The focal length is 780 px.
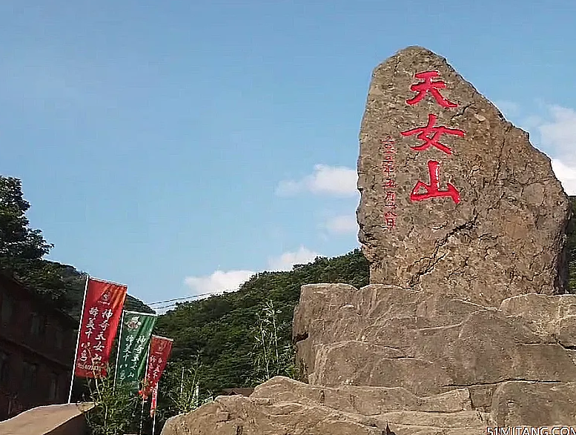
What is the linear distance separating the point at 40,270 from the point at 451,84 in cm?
1548

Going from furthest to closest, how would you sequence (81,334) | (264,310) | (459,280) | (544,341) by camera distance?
(264,310), (81,334), (459,280), (544,341)

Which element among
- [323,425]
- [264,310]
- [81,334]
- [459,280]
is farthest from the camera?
[264,310]

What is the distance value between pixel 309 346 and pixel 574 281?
1277 centimetres

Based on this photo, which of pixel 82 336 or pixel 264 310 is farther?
pixel 264 310

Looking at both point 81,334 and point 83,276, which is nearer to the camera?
point 81,334

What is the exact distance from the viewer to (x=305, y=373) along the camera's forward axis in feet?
22.6

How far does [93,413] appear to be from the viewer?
826 centimetres

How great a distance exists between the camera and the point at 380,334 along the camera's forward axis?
582cm

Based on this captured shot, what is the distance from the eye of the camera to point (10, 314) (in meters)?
15.5

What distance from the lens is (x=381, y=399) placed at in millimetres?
4847

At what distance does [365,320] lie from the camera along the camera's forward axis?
6.42 meters

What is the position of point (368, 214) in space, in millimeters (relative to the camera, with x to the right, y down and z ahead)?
(745, -27, 7173)

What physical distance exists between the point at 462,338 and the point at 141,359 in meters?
5.73

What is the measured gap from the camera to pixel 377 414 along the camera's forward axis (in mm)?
4644

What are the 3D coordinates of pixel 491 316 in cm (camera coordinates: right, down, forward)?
(152, 74, 580)

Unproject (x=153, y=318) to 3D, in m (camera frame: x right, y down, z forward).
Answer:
(-1.85, 1.39, 10.71)

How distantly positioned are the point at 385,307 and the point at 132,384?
3.91 metres

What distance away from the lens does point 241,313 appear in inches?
762

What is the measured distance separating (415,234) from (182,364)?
422 inches

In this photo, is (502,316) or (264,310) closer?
(502,316)

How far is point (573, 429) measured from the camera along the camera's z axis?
4376 mm

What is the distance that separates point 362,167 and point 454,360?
2338 mm
